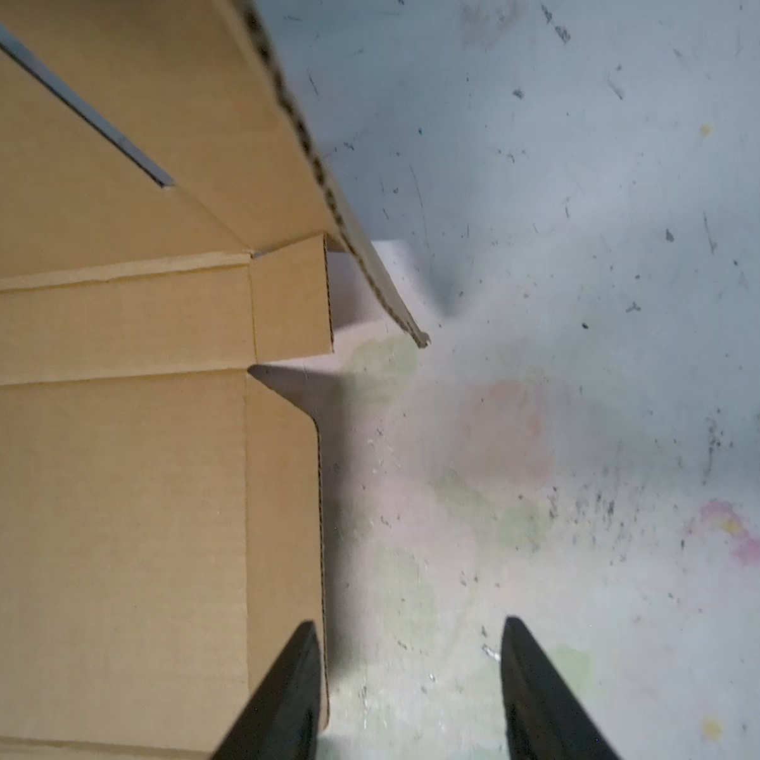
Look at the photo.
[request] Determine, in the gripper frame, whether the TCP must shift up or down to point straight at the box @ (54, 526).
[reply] down
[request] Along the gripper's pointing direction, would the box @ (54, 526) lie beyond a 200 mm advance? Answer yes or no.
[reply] no
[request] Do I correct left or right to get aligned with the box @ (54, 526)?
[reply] left
